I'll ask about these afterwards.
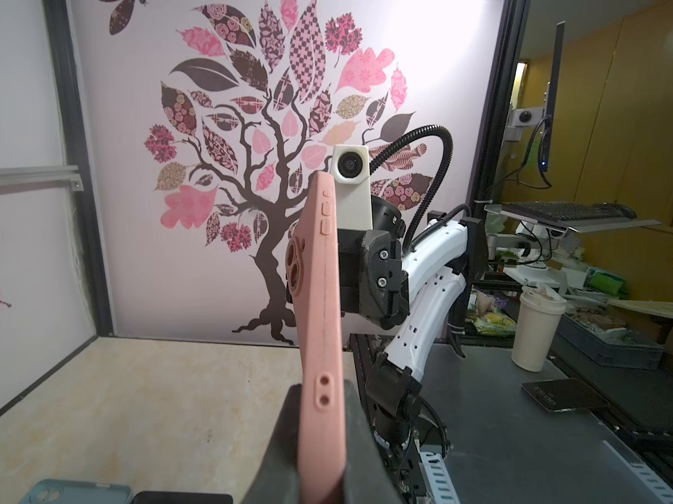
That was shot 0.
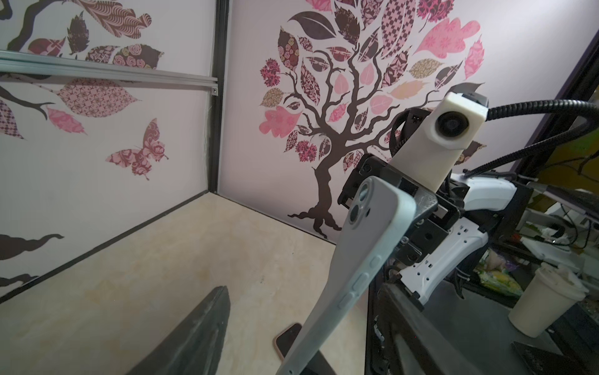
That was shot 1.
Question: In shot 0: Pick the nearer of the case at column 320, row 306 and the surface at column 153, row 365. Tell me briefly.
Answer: The case at column 320, row 306, I think.

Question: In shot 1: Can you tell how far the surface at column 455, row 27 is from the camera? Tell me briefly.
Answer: 0.591m, roughly.

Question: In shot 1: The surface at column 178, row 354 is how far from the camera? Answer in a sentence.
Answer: It's about 0.059m away.

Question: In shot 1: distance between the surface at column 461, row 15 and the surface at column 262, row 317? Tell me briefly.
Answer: 0.911m

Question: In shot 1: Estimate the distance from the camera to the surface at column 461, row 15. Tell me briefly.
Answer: Estimated at 0.581m.

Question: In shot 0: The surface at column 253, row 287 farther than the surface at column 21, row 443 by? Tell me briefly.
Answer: by 0.353m

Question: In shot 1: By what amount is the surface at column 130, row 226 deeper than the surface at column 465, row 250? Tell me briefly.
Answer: 0.228m more distance.

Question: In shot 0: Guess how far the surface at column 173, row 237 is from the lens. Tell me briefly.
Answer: Close to 0.774m.

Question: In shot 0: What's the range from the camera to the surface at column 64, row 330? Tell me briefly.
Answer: Around 0.696m.

